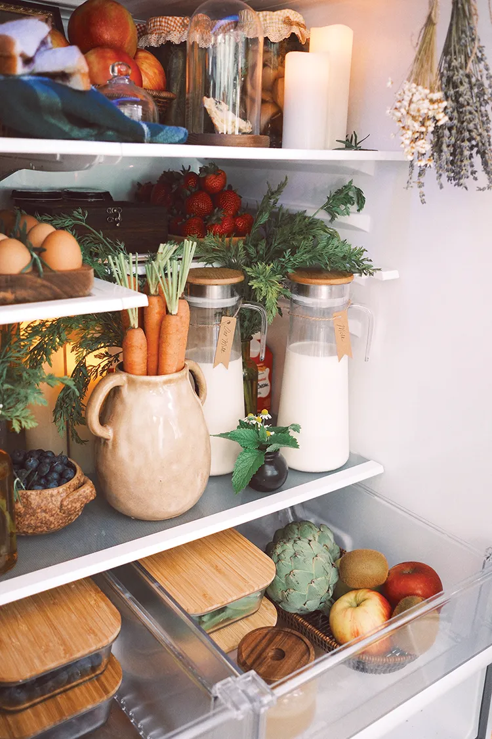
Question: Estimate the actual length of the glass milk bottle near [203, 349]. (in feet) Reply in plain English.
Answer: 0.9 feet.

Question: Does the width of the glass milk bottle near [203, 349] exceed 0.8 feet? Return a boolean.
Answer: False

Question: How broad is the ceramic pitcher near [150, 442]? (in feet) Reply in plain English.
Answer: Best guess: 0.4 feet.

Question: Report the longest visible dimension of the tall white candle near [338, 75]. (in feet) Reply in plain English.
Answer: About 0.5 feet, I think.

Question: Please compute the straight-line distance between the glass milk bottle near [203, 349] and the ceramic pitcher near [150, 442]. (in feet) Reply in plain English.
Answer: I get 0.6 feet.

